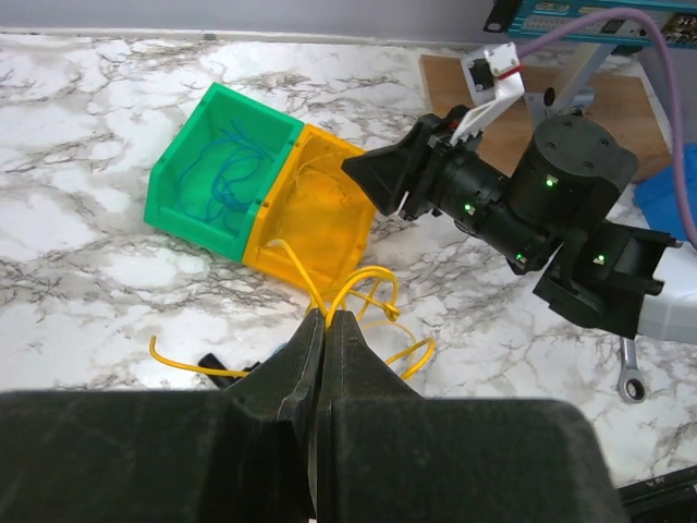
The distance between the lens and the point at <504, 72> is 12.5 in.
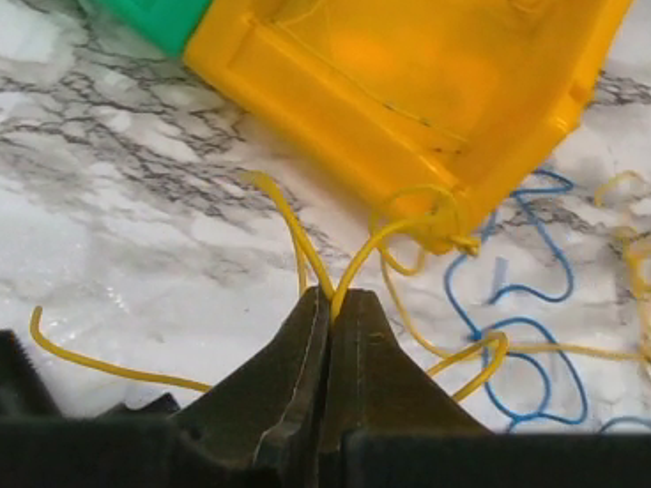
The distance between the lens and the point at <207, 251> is 10.2 in.
